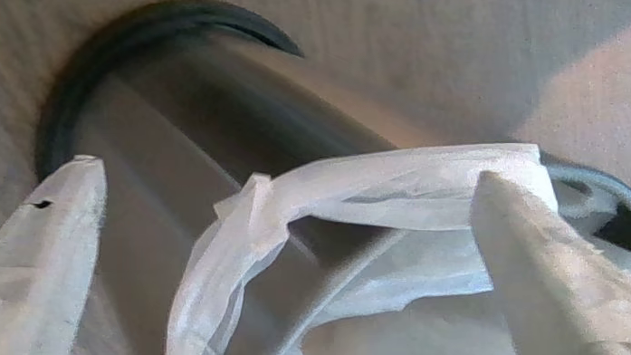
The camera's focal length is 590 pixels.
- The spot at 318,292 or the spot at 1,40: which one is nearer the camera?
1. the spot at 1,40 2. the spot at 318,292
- 2
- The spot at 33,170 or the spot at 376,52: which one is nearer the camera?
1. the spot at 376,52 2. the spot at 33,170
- 2
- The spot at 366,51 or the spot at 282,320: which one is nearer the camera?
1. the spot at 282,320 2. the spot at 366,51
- 1
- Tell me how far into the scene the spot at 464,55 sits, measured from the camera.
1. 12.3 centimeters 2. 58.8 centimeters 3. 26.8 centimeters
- 2
